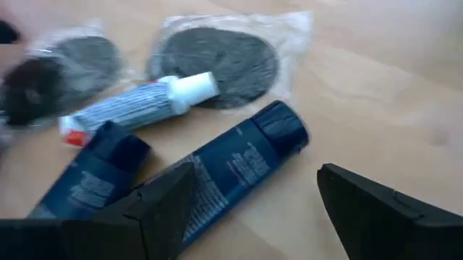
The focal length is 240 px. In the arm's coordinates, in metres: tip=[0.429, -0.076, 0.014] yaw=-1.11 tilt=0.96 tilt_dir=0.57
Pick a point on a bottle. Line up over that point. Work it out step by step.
Bottle: at (95, 180)
Spot straight below the gripper: (257, 177)
Offset right in the picture ≈ -0.079 m
Offset up in the picture ≈ -0.001 m
Picture right, in the arm's axes = (cos(yaw), sin(yaw)) = (cos(-1.11), sin(-1.11)) = (0.445, -0.896)
Picture up, in the arm's axes = (-sin(yaw), cos(yaw)) = (0.896, 0.445)
Move = offset right · picture right + offset up · picture up = -0.079 · (0.445, -0.896) + (-0.001) · (0.896, 0.445) = (-0.036, 0.070) m
New position = tip + move = (0.429, -0.076) + (-0.036, 0.070) = (0.393, -0.006) m
Length of the move = √((-0.036)² + 0.070²) = 0.079 m
Already lined up (within 0.02 m)? 0.079 ≥ 0.02, so no
